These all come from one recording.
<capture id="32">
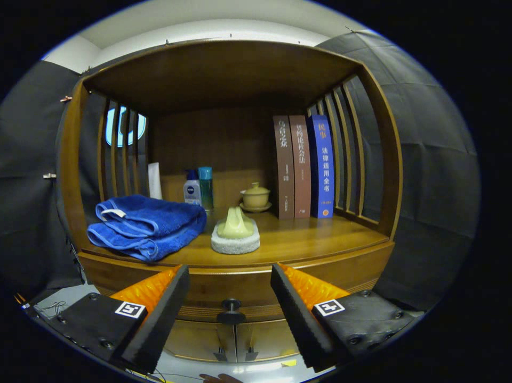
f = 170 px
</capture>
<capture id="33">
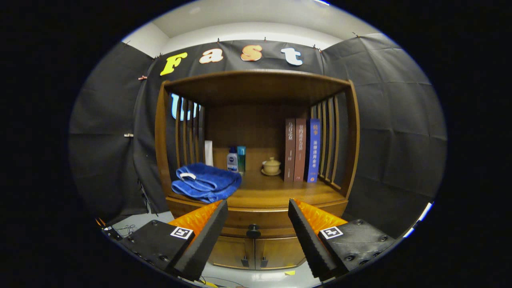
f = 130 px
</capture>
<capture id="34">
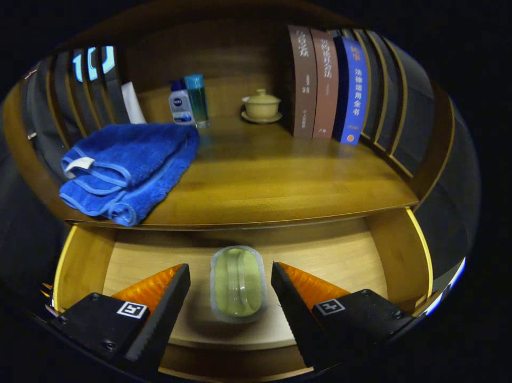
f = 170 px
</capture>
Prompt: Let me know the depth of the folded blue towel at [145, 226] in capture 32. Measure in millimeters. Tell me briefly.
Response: Depth: 212 millimetres.

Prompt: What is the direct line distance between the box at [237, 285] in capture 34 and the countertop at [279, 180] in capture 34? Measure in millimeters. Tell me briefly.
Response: That's roughly 153 millimetres.

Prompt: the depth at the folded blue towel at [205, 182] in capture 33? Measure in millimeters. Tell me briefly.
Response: The depth is 338 millimetres.

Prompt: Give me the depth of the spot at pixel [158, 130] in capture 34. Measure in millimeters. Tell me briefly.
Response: Approximately 191 millimetres.

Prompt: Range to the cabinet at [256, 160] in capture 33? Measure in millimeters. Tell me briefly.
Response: Around 630 millimetres.

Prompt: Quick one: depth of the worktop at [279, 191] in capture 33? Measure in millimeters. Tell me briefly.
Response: I'd say 383 millimetres.

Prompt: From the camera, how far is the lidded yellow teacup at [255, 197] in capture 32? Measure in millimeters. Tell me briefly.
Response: Close to 434 millimetres.

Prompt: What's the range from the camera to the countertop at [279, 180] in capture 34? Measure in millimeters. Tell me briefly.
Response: Maybe 197 millimetres.

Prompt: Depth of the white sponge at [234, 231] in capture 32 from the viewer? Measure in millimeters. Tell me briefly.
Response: It's about 232 millimetres away.

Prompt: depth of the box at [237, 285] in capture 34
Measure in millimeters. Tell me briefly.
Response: 183 millimetres.

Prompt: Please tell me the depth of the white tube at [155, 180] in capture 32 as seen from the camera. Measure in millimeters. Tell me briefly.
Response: That's 416 millimetres.

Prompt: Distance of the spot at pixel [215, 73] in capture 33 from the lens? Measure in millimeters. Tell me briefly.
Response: About 259 millimetres.

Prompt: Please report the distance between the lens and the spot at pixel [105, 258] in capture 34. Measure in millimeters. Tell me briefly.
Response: Maybe 192 millimetres.

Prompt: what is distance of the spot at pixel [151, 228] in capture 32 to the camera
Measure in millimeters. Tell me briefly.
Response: Around 208 millimetres.

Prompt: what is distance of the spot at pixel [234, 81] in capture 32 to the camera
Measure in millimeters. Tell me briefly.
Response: It's roughly 321 millimetres from the lens.

